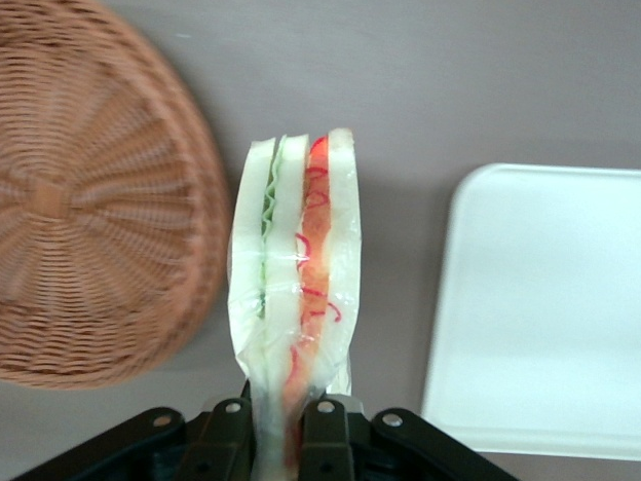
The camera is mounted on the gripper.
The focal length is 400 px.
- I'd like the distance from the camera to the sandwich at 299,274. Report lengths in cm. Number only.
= 13.2
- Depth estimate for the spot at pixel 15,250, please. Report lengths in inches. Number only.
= 12.7
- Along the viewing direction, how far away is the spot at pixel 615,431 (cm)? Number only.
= 36.6
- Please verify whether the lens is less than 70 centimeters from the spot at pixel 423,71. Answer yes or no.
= yes
